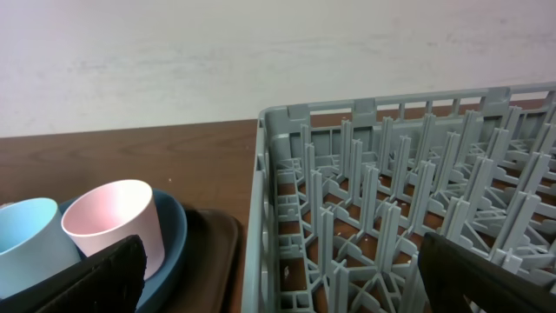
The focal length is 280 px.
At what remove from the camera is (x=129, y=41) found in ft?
1.784

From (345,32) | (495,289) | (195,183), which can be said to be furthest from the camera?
(345,32)

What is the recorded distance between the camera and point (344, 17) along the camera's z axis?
51.5cm

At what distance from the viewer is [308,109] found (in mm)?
401

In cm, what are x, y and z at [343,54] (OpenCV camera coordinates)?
(13.2, -19.5, 54.4)

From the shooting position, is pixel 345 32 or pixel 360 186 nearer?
pixel 360 186

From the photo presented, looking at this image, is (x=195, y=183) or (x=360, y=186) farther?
(x=195, y=183)

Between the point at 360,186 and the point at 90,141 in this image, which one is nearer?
the point at 360,186

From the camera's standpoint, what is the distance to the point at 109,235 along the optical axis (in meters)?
0.225

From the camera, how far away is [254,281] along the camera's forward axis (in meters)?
0.162

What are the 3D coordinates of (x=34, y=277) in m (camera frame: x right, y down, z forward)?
(-0.203, 0.103, 0.235)

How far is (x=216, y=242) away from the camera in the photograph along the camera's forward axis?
31.7 cm

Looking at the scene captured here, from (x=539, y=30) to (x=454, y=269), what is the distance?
685 mm

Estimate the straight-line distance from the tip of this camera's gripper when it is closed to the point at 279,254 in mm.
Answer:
197

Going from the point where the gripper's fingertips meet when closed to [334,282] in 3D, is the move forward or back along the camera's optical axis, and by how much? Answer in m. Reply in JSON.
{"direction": "forward", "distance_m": 0.099}

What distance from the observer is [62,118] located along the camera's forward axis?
0.624 meters

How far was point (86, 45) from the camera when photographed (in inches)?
21.63

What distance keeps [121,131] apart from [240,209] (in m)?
0.411

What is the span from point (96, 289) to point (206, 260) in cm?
24.0

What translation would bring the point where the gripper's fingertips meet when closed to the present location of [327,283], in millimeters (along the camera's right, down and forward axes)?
(46, 79, 153)

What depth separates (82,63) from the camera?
1.857 feet

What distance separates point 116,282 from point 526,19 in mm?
728

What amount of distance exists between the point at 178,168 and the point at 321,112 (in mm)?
255

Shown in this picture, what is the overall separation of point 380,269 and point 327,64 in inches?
16.21

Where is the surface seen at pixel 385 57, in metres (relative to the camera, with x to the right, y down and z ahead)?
(0.214, -0.189, 0.546)

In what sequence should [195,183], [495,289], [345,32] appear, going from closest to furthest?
[495,289]
[195,183]
[345,32]

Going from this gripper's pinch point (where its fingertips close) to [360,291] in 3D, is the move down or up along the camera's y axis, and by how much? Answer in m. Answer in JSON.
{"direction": "down", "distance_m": 0.077}
